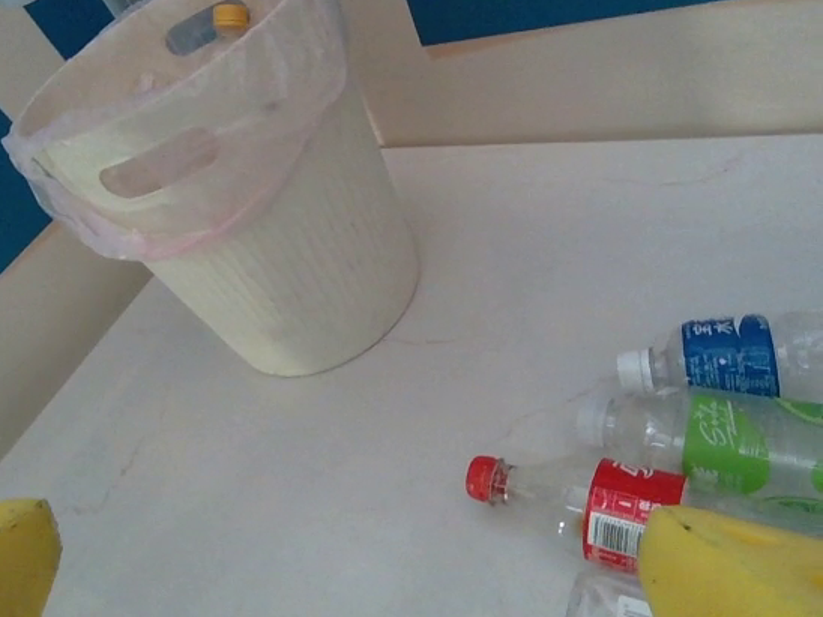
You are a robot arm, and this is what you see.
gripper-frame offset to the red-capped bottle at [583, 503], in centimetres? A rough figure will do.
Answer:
14cm to the right, then 18cm down, then 19cm forward
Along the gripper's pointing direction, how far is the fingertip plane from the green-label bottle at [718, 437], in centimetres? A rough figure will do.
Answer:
20cm
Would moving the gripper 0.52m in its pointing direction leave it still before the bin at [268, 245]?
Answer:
no
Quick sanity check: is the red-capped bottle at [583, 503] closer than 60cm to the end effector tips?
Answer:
yes
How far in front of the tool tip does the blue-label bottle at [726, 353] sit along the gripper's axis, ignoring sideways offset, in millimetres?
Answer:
244mm
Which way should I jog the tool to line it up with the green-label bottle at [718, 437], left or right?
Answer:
right
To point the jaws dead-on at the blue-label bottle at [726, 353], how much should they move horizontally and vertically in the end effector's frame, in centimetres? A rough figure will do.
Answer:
23cm to the right, then 11cm down
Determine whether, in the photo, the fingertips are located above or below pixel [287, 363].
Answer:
below
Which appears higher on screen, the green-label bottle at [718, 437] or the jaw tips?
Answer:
the green-label bottle at [718, 437]
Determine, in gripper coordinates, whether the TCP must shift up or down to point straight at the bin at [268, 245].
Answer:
down
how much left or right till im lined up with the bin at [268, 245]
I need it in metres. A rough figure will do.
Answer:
0.06m to the left
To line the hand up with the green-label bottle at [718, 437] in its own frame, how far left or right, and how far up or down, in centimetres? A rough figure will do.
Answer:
21cm to the right, then 14cm down
